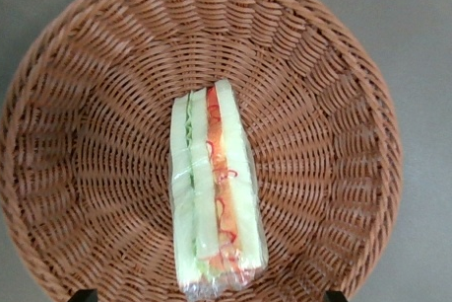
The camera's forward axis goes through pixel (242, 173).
- What would the camera-frame (x right, y up, z forward) coordinates of the sandwich be, in cm, if you shifted the origin to the gripper's fingertips?
= -0.4, 4.0, 6.4
